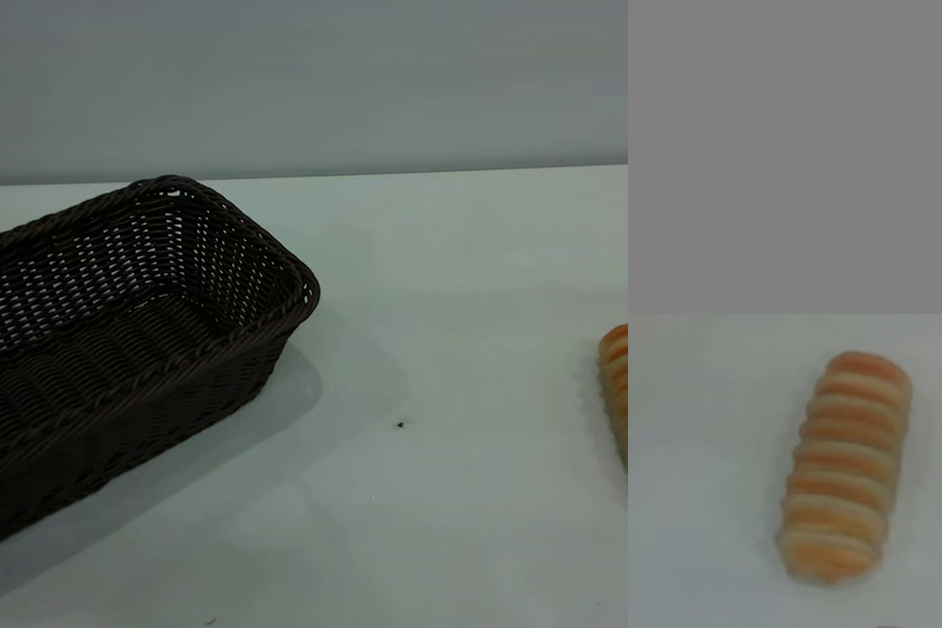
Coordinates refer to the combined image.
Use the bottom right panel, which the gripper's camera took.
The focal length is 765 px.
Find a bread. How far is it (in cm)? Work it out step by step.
Location: (844, 468)
Opposite edges: (818, 580), (873, 355)
Size in pixels = √((873 − 818)² + (580 − 355)²) = 232 px
True size ≈ 14.3 cm
Depth = focal length × true size ÷ size in pixels = 765 × 14.3 ÷ 232 = 47.2 cm
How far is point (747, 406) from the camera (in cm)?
51.4
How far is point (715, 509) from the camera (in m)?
0.49
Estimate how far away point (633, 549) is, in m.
0.48
